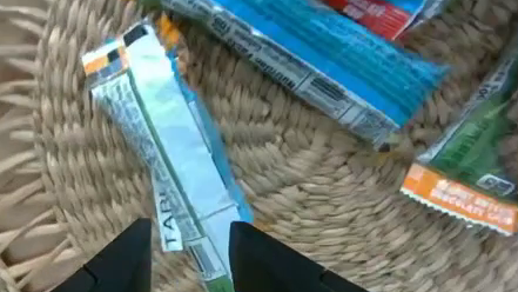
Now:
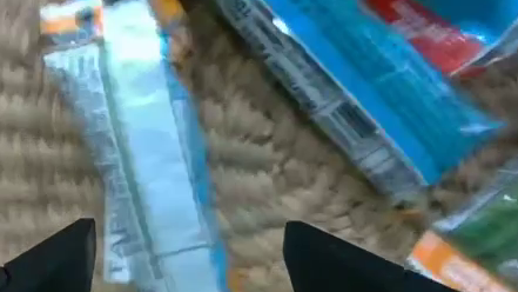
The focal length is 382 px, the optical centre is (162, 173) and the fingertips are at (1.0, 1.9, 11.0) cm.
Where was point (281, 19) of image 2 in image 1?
[254, 27]
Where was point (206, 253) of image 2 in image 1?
[235, 210]
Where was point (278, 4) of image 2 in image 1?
[249, 17]
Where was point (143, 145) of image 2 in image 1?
[172, 139]
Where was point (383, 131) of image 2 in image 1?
[351, 92]
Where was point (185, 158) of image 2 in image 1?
[205, 143]
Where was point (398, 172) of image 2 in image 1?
[372, 121]
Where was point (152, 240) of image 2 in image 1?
[193, 209]
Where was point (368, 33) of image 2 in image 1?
[319, 23]
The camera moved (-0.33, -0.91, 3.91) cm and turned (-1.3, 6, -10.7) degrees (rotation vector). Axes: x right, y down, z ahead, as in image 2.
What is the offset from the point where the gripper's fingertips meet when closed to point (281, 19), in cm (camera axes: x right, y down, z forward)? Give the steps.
Same point in image 1: (254, 27)
Lens distortion: small
Corrected for the turn = (254, 27) rotated by (1.3, -6, 10.7) degrees = (239, 36)
Shift in x = 239 - 281 = -42 px
Pixels from centre = 239 - 162 = 77 px
Depth = (focal length · move right - pixels from centre · move ahead) / shift = (382 · (-0.33) - 77 · 3.91) / (-42) = (-126.06 - 301.07) / (-42) = -427.13 / (-42) = 10.2 cm
Right of the camera = (x - centre x) · depth / focal length = (281 - 162) · 10.2 / 382 = 3.2 cm
Down from the camera = (y - centre y) · depth / focal length = (19 - 173) · 10.2 / 382 = -4.1 cm
From the fingertips = (right, down, depth) - fingertips = (3.2, -4.1, 10.2) - (1.0, 1.9, 11.0) = (2.2, -6.0, -0.8) cm
Between the fingers? no
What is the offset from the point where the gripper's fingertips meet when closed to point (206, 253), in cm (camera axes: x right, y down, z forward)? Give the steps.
Same point in image 1: (235, 210)
Lens distortion: small
Corrected for the turn = (235, 210) rotated by (1.3, -6, 10.7) degrees = (187, 210)
Shift in y = 210 - 253 = -43 px
Pixels from centre = 210 - 173 = 37 px
Depth = (focal length · move down - pixels from centre · move ahead) / shift = (382 · (-0.91) - 37 · 3.91) / (-43) = (-347.62 - 144.67) / (-43) = -492.29 / (-43) = 11.4 cm
Right of the camera = (x - centre x) · depth / focal length = (206 - 162) · 11.4 / 382 = 1.3 cm
Down from the camera = (y - centre y) · depth / focal length = (253 - 173) · 11.4 / 382 = 2.4 cm
From the fingertips = (right, down, depth) - fingertips = (1.3, 2.4, 11.4) - (1.0, 1.9, 11.0) = (0.3, 0.5, 0.4) cm
Between the fingers? yes
